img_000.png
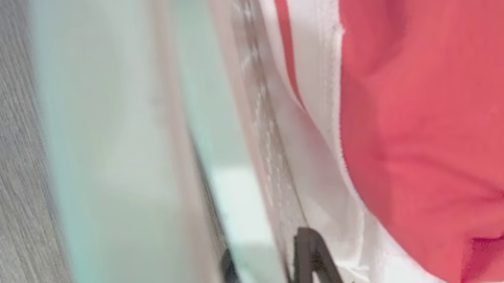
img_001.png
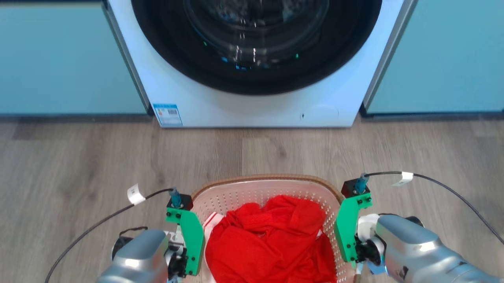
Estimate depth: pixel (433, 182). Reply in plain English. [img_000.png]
In camera coordinates, pixel (433, 182) has a depth of 0.13 metres.
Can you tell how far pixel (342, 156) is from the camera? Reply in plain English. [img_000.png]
Seen from the camera, pixel (342, 156) lies at a depth of 0.13 metres.
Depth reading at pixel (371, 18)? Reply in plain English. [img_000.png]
The estimated depth of pixel (371, 18) from the camera is 0.12 metres.
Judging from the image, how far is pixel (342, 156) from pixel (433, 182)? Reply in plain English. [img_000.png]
The distance separating pixel (342, 156) and pixel (433, 182) is roughly 0.03 metres.
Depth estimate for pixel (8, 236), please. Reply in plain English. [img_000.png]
The depth of pixel (8, 236) is 0.41 metres.
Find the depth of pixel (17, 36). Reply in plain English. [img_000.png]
Looking through the camera, pixel (17, 36) is about 0.39 metres away.
